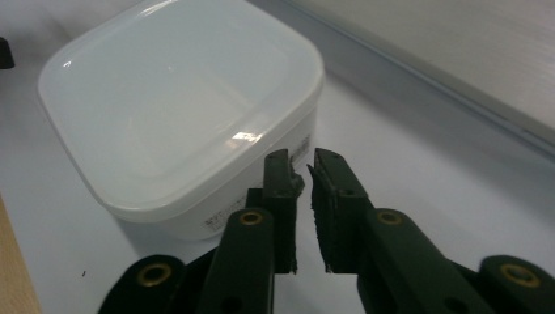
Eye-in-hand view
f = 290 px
Give me the range from the camera to pixel (x=513, y=225). Give it in millimetres. Roughly is fine. Tell me briefly.
Answer:
Judging by eye, pixel (x=513, y=225) is 144 millimetres from the camera.
Is distance camera to pixel (x=331, y=118) smaller than 320 millimetres? True or false?
Answer:
true
What distance separates pixel (x=261, y=88) from pixel (x=504, y=223)? Give it in millimetres. Roughly is fine. Tell me briefly.
Answer:
Pixel (x=261, y=88) and pixel (x=504, y=223) sit about 141 millimetres from each other.
I'd like to know the distance between pixel (x=389, y=121) and pixel (x=415, y=71). Give it in millimetres. Roughly is fine. Answer in a sentence.
Answer:
A straight line from pixel (x=389, y=121) to pixel (x=415, y=71) would be 43 millimetres long.
If I drew a straight line from pixel (x=331, y=118) to pixel (x=513, y=225), how long would it be? Give it in millimetres. Roughly is fine. Tell me briefly.
Answer:
The distance separating pixel (x=331, y=118) and pixel (x=513, y=225) is roughly 113 millimetres.
What's the z-distance of pixel (x=415, y=71) from the camera? Give it in millimetres. Roughly is fine. Tell me briefly.
Answer:
The range from the camera to pixel (x=415, y=71) is 193 millimetres.
